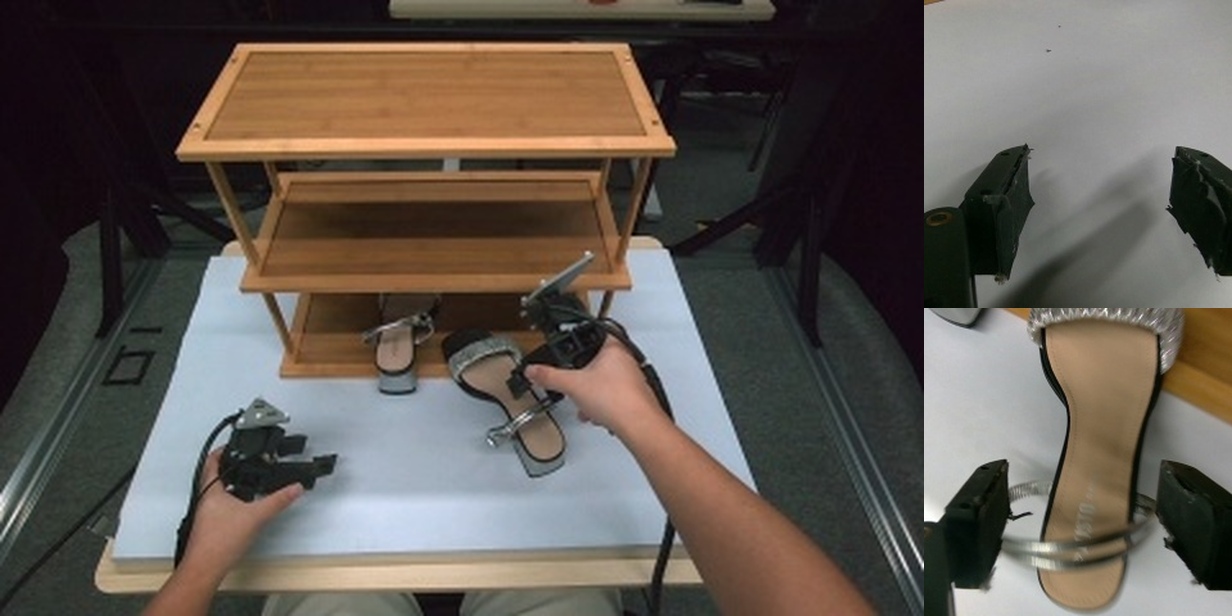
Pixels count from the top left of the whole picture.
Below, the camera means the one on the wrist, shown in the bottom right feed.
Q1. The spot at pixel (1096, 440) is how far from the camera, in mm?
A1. 164 mm

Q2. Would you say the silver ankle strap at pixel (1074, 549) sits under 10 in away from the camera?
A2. Yes

